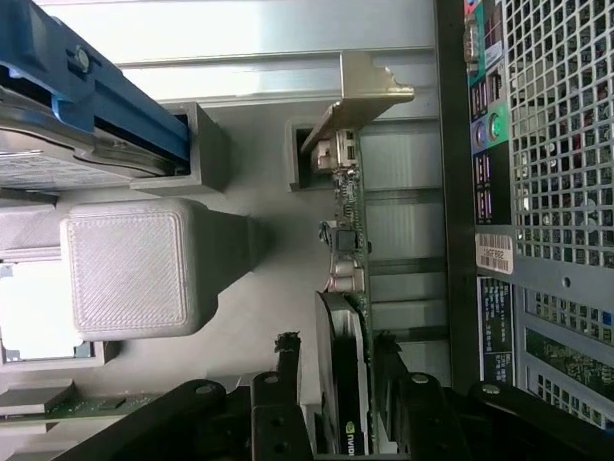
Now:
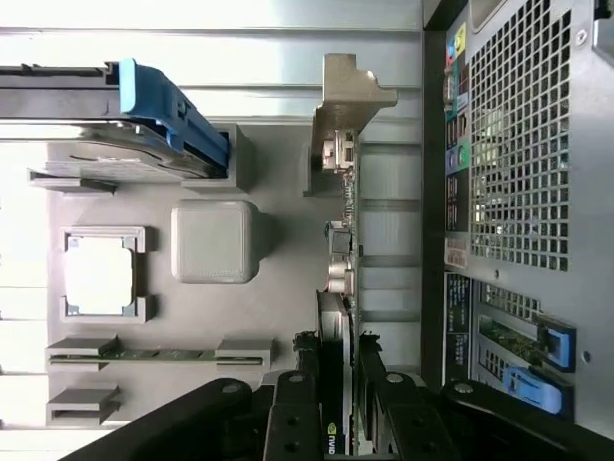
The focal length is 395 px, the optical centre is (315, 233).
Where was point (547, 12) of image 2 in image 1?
out of view
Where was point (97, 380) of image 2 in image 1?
[51, 440]
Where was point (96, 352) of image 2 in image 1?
[42, 409]
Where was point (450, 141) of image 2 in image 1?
[476, 110]
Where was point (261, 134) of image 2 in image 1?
[236, 117]
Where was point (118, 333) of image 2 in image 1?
[74, 378]
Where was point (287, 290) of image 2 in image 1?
[281, 311]
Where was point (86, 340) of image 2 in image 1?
[34, 391]
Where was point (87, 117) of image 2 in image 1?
out of view
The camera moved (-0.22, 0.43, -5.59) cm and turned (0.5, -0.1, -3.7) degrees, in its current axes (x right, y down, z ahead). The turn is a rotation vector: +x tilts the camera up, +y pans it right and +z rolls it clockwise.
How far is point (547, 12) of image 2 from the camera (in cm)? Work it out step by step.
Same point in image 1: out of view, so can't triangulate
Depth ≈ 15.1 cm
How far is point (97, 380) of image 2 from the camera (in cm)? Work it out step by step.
Same point in image 1: (51, 440)
Lens distortion: small
Without the rotation = (51, 440) rotated by (-0.5, 0.1, 3.7) degrees = (38, 427)
Parallax in x = 38 - 97 = -59 px
Pixels from centre = 38 - 315 = -277 px
Depth = (focal length * move right - pixels from centre * move ahead) / parallax = (395 * (-0.22) - (-277) * (-5.59)) / (-59) = (-86.9 - 1548.43) / (-59) = -1635.33 / (-59) = 27.7 cm
